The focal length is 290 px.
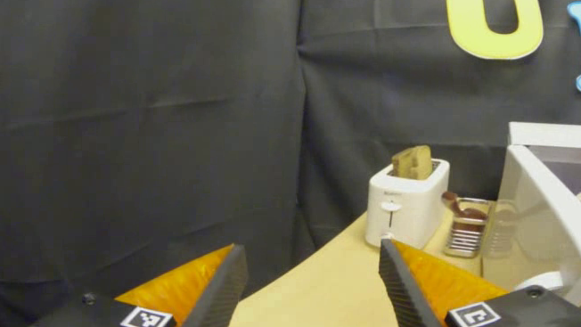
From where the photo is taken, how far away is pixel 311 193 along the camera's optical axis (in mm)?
1122

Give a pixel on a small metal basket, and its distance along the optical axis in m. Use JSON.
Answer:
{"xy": [468, 226], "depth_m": 0.495}

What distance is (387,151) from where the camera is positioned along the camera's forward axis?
930 millimetres

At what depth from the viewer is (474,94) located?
710 mm

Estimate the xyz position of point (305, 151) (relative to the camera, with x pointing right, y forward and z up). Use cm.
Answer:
(5.5, 107.5, 4.9)

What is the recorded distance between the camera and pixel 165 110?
62.1 centimetres

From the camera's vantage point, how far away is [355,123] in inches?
37.96

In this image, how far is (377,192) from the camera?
0.559 m

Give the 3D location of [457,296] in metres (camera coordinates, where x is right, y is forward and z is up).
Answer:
(0.060, 0.083, -0.060)

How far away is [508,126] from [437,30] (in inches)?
16.19

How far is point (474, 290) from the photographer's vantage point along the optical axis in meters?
0.082

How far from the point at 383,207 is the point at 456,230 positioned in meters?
0.175

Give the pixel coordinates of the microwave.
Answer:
(577, 146)

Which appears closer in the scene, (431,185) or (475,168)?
(431,185)

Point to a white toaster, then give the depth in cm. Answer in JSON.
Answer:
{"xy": [405, 204], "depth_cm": 52.2}

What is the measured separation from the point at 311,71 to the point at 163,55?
544 mm

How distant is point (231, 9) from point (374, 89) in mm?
542

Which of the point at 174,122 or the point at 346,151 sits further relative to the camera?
the point at 346,151

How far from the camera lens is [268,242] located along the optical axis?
38.63 inches

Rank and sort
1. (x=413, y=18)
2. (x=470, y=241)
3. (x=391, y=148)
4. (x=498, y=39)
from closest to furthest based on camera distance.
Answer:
(x=470, y=241) < (x=498, y=39) < (x=413, y=18) < (x=391, y=148)
